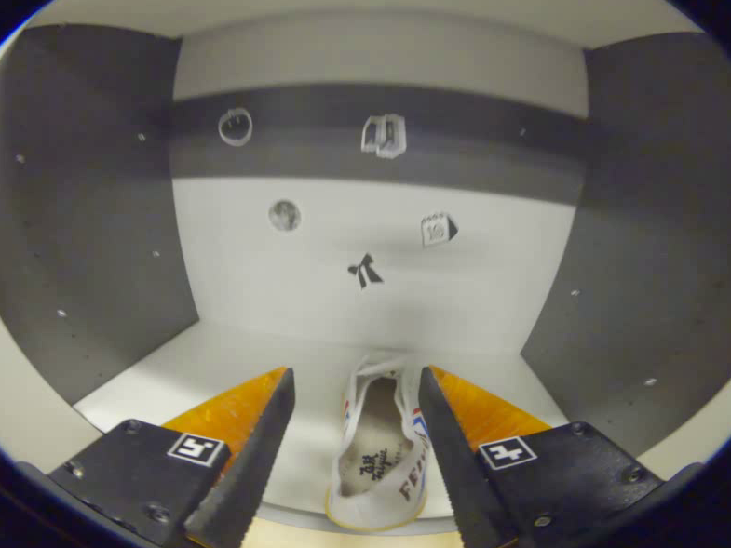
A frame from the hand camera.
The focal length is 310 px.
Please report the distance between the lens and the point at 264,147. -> around 287 millimeters
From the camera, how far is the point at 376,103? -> around 255 millimeters
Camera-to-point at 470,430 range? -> around 88 millimeters
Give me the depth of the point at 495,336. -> around 377 millimeters
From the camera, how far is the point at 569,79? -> around 205 millimeters
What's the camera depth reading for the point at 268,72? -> around 243 millimeters
